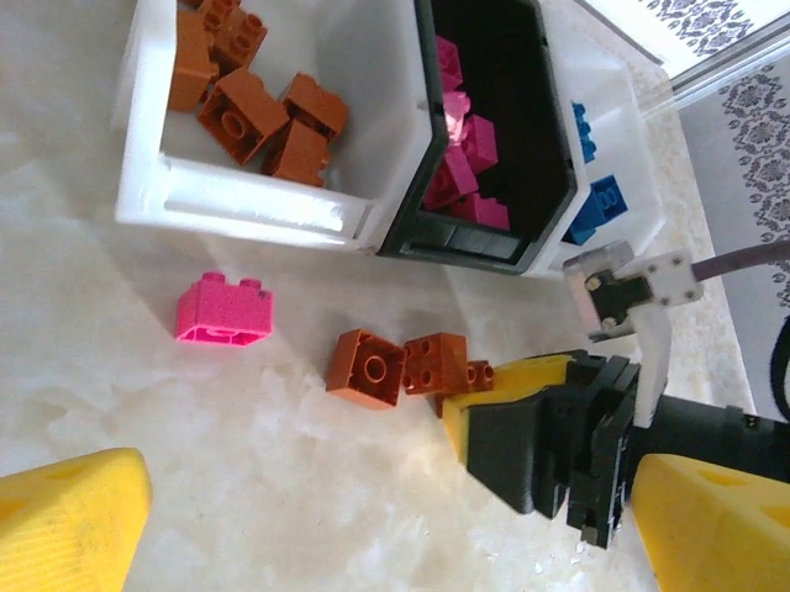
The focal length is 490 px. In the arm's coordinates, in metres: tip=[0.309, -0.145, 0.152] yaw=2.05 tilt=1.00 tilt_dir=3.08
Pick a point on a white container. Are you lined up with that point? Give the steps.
White container: at (358, 46)
Where the gripper would land if lowered straight down: (176, 474)
Error right in the image ≈ 0.048 m
Error up in the image ≈ 0.218 m
Image right, in the arm's axes = (cos(yaw), sin(yaw)) = (cos(2.05), sin(2.05)) = (-0.461, 0.887)
Image up, in the arm's axes = (-sin(yaw), cos(yaw)) = (-0.887, -0.461)
Move = error right × image right + error up × image up = 0.048 × (-0.461, 0.887) + 0.218 × (-0.887, -0.461) = (-0.215, -0.058) m
Goal = tip + move = (0.309, -0.145) + (-0.215, -0.058) = (0.094, -0.203) m
Distance to move = √((-0.215)² + (-0.058)²) = 0.223 m
Lined up (within 0.02 m)? 0.223 ≥ 0.02, so no
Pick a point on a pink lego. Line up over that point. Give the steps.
Pink lego: at (220, 313)
Where the gripper would land if lowered straight down: (176, 474)
Error right in the image ≈ -0.001 m
Error up in the image ≈ 0.060 m
Image right, in the arm's axes = (cos(yaw), sin(yaw)) = (cos(2.05), sin(2.05)) = (-0.461, 0.887)
Image up, in the arm's axes = (-sin(yaw), cos(yaw)) = (-0.887, -0.461)
Move = error right × image right + error up × image up = -0.001 × (-0.461, 0.887) + 0.060 × (-0.887, -0.461) = (-0.053, -0.029) m
Goal = tip + move = (0.309, -0.145) + (-0.053, -0.029) = (0.256, -0.174) m
Distance to move = √((-0.053)² + (-0.029)²) = 0.060 m
Already lined up (within 0.02 m)? 0.060 ≥ 0.02, so no
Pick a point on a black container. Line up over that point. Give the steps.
Black container: at (500, 40)
Where the gripper would land if lowered straight down: (176, 474)
Error right in the image ≈ 0.155 m
Error up in the image ≈ 0.283 m
Image right, in the arm's axes = (cos(yaw), sin(yaw)) = (cos(2.05), sin(2.05)) = (-0.461, 0.887)
Image up, in the arm's axes = (-sin(yaw), cos(yaw)) = (-0.887, -0.461)
Move = error right × image right + error up × image up = 0.155 × (-0.461, 0.887) + 0.283 × (-0.887, -0.461) = (-0.322, 0.007) m
Goal = tip + move = (0.309, -0.145) + (-0.322, 0.007) = (-0.013, -0.138) m
Distance to move = √((-0.322)² + 0.007²) = 0.322 m
Already lined up (within 0.02 m)? 0.322 ≥ 0.02, so no
